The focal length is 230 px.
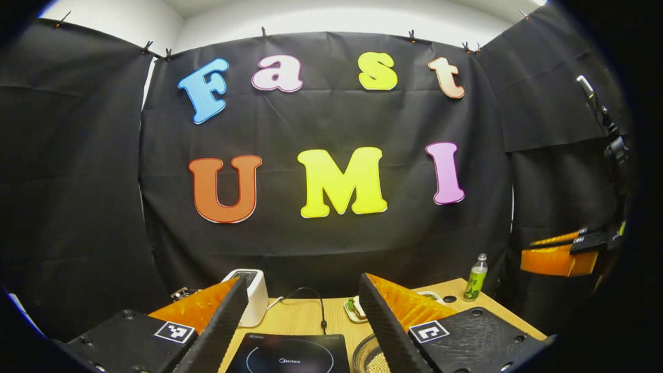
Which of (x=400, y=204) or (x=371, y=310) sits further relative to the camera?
(x=400, y=204)

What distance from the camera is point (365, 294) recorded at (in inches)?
5.31

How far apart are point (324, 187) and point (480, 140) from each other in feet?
2.599

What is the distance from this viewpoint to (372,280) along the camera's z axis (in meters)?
0.138

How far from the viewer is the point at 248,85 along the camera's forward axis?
82.8 cm

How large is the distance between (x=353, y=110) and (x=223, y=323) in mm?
922

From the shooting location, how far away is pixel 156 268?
675 millimetres

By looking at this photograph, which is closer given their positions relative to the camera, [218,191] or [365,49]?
[218,191]

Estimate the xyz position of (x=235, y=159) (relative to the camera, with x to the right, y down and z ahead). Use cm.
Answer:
(-37.2, -11.9, 80.4)

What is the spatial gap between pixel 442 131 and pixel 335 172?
53.9 centimetres

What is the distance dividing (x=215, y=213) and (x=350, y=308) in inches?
25.25

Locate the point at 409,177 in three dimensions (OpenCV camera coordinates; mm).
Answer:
(322, -39, 879)

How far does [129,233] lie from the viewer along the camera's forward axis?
0.587 m

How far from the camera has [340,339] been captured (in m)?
0.451

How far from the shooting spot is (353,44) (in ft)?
2.931

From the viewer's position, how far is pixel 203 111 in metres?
0.796
